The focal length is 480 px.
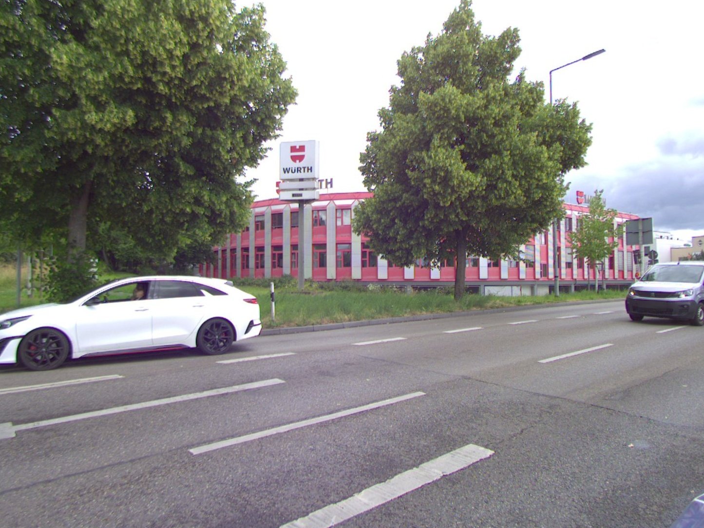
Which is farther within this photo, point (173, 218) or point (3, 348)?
point (173, 218)

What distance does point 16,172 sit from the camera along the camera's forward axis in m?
10.4

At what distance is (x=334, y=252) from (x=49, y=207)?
29400 millimetres

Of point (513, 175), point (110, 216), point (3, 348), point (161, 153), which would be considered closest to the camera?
point (3, 348)

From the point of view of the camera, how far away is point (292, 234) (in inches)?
1645

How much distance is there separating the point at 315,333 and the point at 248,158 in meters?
4.55

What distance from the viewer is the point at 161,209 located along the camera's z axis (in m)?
11.2

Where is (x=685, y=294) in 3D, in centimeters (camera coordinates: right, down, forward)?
(903, 81, 1374)

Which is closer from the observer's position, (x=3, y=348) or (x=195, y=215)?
(x=3, y=348)

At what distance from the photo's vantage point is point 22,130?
32.8 ft

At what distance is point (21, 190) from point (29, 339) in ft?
16.1

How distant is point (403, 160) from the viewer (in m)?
19.4

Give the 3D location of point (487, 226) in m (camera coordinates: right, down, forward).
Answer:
(5.59, -1.49, 20.41)

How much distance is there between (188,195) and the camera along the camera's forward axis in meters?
11.1

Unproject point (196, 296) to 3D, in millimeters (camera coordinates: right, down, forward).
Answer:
(-2747, 550, 8392)

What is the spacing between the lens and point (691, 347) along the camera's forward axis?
31.3 feet

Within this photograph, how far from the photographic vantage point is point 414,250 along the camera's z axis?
18.8 m

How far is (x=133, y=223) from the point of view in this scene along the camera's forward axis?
12.3 m

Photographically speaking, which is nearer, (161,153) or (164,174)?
(161,153)

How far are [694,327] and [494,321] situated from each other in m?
4.80

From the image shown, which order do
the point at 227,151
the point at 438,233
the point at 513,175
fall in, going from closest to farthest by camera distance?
the point at 227,151
the point at 513,175
the point at 438,233

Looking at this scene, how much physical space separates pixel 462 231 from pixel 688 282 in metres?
8.60

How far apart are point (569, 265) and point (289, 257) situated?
26447 millimetres
